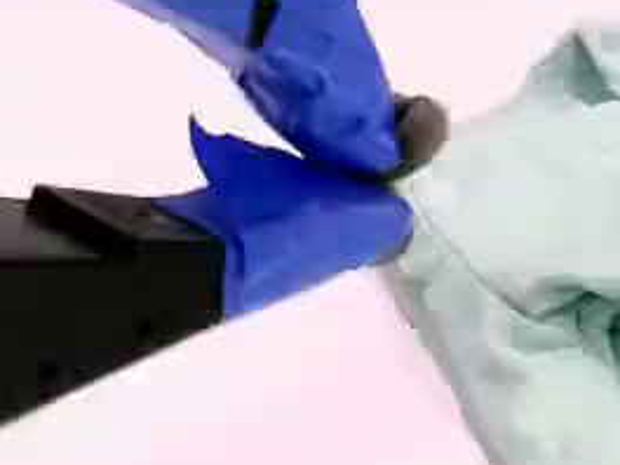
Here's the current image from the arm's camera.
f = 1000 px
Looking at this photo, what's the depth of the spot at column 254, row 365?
Somewhere near 0.231 m.
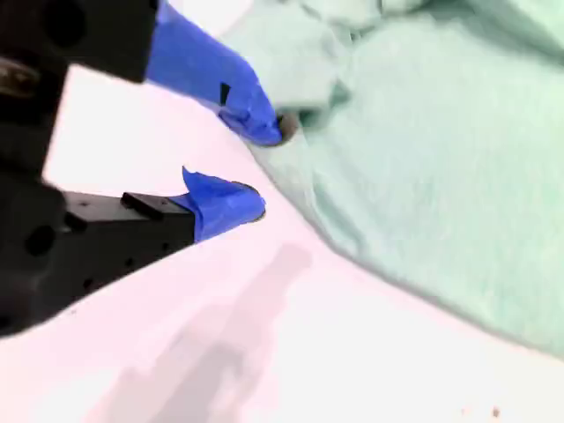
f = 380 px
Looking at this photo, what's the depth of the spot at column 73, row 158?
Somewhere near 0.304 m.
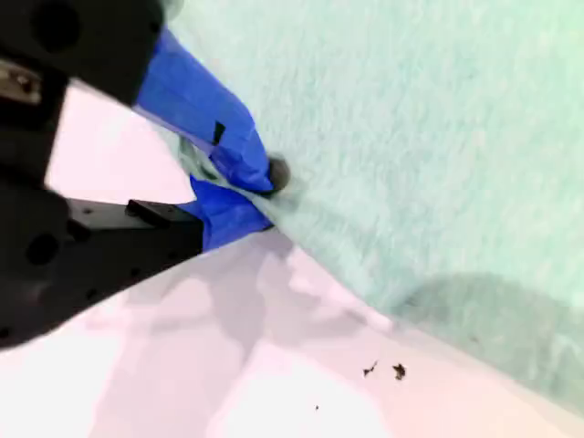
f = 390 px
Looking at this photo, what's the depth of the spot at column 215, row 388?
Somewhere near 0.134 m.
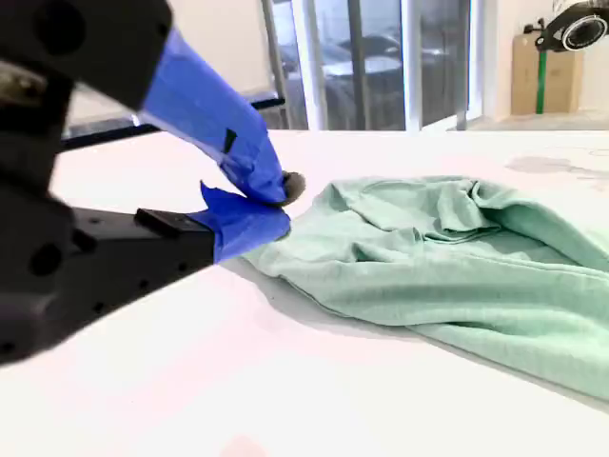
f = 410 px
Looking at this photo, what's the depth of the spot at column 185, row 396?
Somewhere near 0.166 m.
